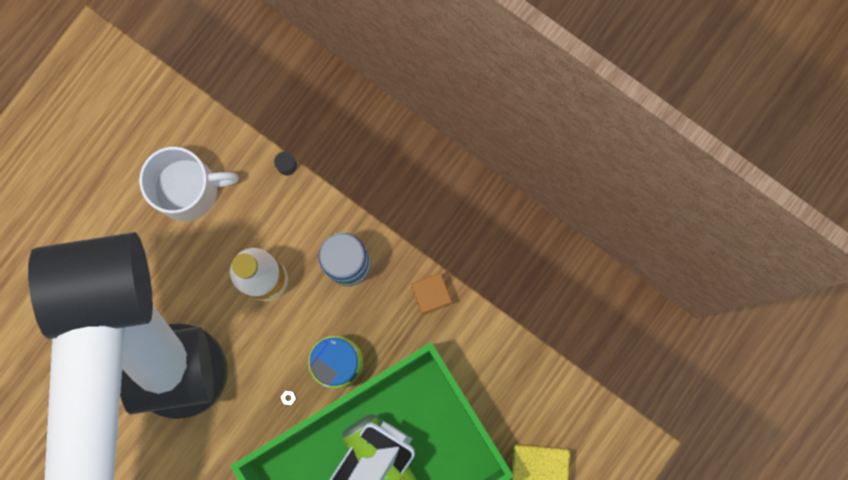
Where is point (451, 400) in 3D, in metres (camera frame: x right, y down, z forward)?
(0.037, 0.218, 1.932)

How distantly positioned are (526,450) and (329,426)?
26.8 centimetres

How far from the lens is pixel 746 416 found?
2.681 metres

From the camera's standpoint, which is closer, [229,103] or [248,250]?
[248,250]

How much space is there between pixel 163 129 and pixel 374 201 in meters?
0.801

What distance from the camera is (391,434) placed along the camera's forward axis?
1819 mm

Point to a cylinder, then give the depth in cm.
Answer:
(285, 163), 192.9 cm

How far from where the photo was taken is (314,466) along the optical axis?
1924mm

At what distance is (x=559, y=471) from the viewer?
6.191ft

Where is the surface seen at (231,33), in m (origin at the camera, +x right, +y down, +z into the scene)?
(-0.373, -0.400, 2.759)

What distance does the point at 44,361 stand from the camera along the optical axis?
6.374 ft

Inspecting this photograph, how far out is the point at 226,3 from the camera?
9.071 ft

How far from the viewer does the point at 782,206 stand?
1611mm

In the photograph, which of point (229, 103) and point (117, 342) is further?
point (229, 103)

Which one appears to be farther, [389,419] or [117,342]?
[389,419]

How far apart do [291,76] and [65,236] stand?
0.882 m

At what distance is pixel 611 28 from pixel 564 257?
0.455 metres

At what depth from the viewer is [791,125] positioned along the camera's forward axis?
2736mm
